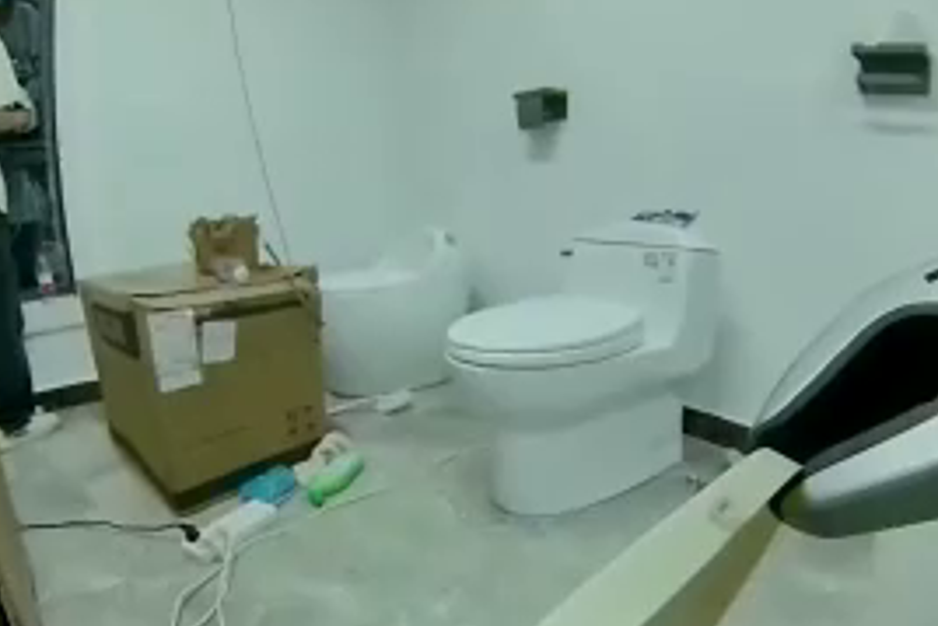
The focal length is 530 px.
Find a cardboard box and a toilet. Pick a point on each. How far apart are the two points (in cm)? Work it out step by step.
Cardboard box: pixel (211, 372), depth ≈ 120.6 cm
Toilet: pixel (568, 379), depth ≈ 110.3 cm
Offset across the image ≈ 86.0 cm
Depth offset = 120.6 − 110.3 = 10.3 cm
Total distance = √(offset across the image² + depth offset²) = √(86.0² + 10.3²) = 86.6 cm
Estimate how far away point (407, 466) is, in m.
1.53
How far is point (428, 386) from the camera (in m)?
2.14
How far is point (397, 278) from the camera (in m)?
1.98
